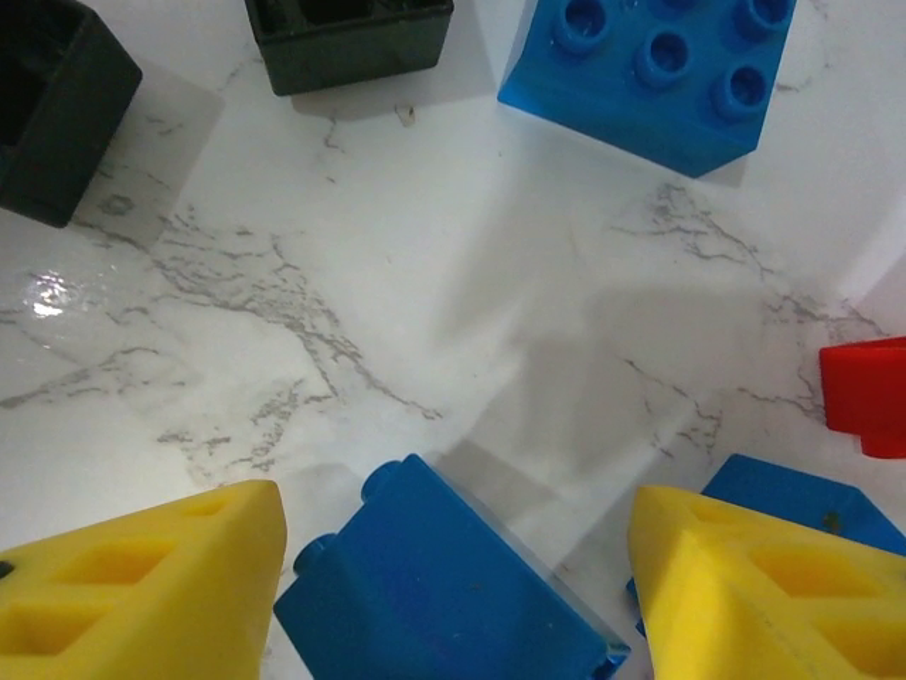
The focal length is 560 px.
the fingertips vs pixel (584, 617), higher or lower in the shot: higher
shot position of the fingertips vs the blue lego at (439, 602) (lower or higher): higher
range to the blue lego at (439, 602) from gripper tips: 0.6 in
